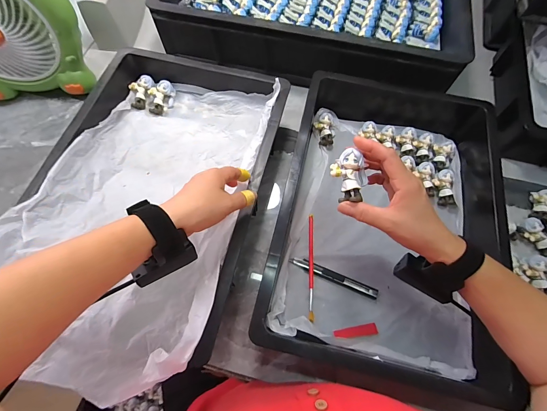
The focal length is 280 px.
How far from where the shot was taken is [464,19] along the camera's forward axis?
508mm

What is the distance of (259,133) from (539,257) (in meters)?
0.454

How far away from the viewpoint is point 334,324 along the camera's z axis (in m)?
0.401

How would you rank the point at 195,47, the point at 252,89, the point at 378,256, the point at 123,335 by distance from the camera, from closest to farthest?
the point at 123,335 < the point at 378,256 < the point at 252,89 < the point at 195,47

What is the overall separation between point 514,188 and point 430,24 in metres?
0.349

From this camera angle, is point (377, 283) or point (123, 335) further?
point (377, 283)

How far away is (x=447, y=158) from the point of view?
49.8 cm

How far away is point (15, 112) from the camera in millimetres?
562

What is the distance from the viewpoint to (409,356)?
1.226 feet

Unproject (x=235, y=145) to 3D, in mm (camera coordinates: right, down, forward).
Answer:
(-65, -102, 475)

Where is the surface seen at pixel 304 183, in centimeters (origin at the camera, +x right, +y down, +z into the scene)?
(5.3, -3.7, 48.0)

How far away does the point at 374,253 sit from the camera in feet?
1.469

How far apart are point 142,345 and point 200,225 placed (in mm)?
153

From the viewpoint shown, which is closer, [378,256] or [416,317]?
[416,317]

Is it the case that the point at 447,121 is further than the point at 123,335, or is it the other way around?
the point at 447,121

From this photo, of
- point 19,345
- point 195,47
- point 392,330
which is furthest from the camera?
point 195,47

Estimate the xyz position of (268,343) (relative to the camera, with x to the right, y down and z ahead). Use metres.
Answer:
(-0.006, 0.158, 0.319)

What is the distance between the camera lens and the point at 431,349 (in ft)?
1.241

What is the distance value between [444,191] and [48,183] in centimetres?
59.4

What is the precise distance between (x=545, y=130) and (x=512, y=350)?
0.336m

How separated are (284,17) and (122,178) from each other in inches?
17.17

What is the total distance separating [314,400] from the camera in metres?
0.266

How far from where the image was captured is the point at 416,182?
29.5cm
